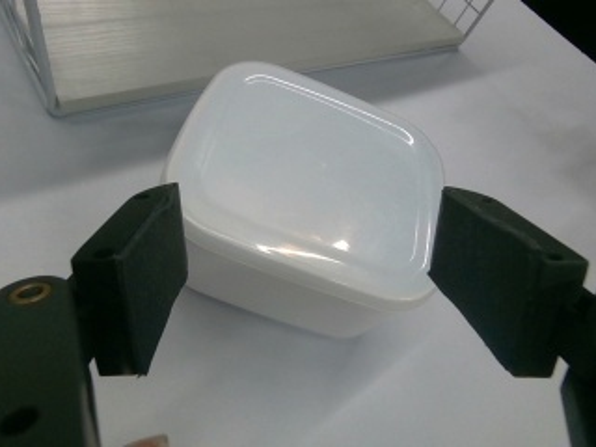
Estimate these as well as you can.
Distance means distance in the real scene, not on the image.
| pixel (x=198, y=397) to pixel (x=479, y=369) straight line | 6.1 inches |
| farther object (pixel (x=492, y=105) | pixel (x=198, y=397)) | pixel (x=492, y=105) |
| depth of pixel (x=250, y=172) | 6.6 inches |
| range to pixel (x=479, y=369) | 9.0 inches |
| pixel (x=53, y=161) distance from viewpoint | 8.2 inches |
| distance camera to pixel (x=382, y=196) | 7.3 inches |
